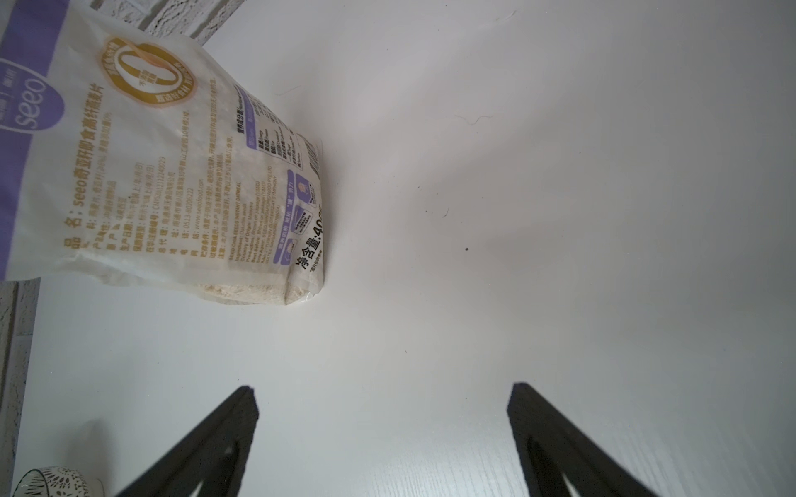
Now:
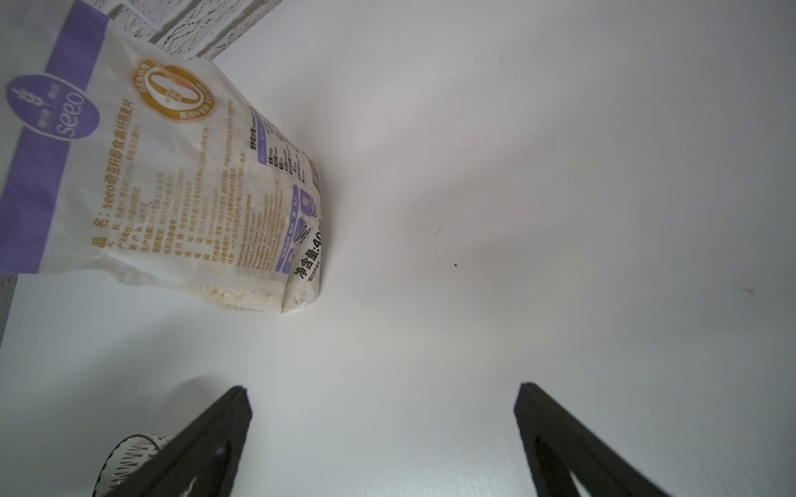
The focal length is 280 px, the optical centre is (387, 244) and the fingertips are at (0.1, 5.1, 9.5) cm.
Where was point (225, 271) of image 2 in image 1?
[216, 266]
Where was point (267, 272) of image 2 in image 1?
[264, 265]
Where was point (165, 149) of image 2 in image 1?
[141, 137]
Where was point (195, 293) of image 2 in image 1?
[190, 290]
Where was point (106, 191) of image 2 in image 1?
[77, 187]
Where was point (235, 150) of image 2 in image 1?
[221, 135]
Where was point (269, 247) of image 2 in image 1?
[264, 238]
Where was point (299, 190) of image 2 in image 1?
[295, 175]
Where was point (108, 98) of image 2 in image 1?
[74, 83]
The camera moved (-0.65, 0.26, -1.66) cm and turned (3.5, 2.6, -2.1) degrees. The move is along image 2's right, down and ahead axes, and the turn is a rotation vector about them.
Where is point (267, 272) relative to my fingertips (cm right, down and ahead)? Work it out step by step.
In image 1: (264, 265)
Lens distortion: small
Corrected for the turn = (264, 265) rotated by (-3.5, -2.6, 2.1) degrees = (247, 278)
Disparity in x = 247 − 267 = -20 px
Pixels from centre = 247 − 387 = -140 px
Depth = (focal length × move right − pixels from centre × move ahead) / disparity = (280 × (-0.65) − (-140) × (-1.66)) / (-20) = (-182 − 232.4) / (-20) = -414.4 / (-20) = 20.7 cm
Right of the camera ≈ -8.9 cm
Down from the camera ≈ 1.9 cm
From the fingertips = (right, down, depth) − fingertips = (-8.9, 1.9, 20.7) − (0.1, 5.1, 9.5) = (-9.0, -3.2, 11.2) cm
Would closing now pinch that exact spot? no
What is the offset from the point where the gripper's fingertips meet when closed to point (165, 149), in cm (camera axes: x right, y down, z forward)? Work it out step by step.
In image 1: (141, 137)
Lens distortion: small
Corrected for the turn = (141, 137) rotated by (-3.5, -2.6, 2.1) degrees = (127, 143)
Disparity in x = 127 − 165 = -38 px
Pixels from centre = 127 − 387 = -260 px
Depth = (focal length × move right − pixels from centre × move ahead) / disparity = (280 × (-0.65) − (-260) × (-1.66)) / (-38) = (-182 − 431.6) / (-38) = -613.6 / (-38) = 16.1 cm
Right of the camera ≈ -12.8 cm
Down from the camera ≈ -5.2 cm
From the fingertips = (right, down, depth) − fingertips = (-12.8, -5.2, 16.1) − (0.1, 5.1, 9.5) = (-12.9, -10.3, 6.6) cm
Would closing now pinch that exact spot? no
